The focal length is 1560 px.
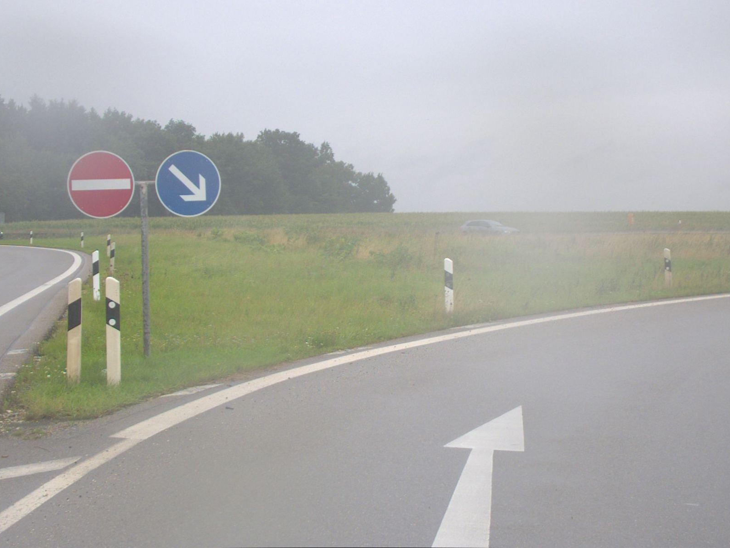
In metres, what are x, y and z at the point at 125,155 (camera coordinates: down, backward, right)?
(-1.30, -17.33, -2.66)

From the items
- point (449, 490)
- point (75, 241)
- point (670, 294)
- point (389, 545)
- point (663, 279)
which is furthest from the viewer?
point (663, 279)

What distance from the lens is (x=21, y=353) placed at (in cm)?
1719

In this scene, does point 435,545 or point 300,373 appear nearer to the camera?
point 435,545

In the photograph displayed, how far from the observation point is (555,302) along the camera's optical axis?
28.2 meters

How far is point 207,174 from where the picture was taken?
1762cm

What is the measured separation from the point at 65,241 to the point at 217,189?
70.8 inches

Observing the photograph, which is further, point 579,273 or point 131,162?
point 579,273

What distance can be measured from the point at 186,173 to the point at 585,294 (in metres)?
17.1

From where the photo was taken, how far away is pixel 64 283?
17238 mm

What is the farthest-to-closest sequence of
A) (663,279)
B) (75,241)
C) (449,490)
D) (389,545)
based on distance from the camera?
(663,279) → (75,241) → (449,490) → (389,545)

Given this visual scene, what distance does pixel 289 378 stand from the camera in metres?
15.6

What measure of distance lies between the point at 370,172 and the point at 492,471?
7.76m

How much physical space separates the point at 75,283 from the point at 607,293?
52.9 ft

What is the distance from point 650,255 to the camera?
150 feet

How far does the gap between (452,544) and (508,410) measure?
595cm

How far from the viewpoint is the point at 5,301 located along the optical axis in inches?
675

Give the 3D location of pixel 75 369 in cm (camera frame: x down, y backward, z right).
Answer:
(104, -1729, -321)

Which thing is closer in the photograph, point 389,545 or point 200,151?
point 389,545

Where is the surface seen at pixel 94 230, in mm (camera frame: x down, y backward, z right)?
(-481, -17566, -3044)

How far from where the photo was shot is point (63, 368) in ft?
55.9

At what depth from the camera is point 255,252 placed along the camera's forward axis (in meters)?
17.6

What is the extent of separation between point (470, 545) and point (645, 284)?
92.7 feet
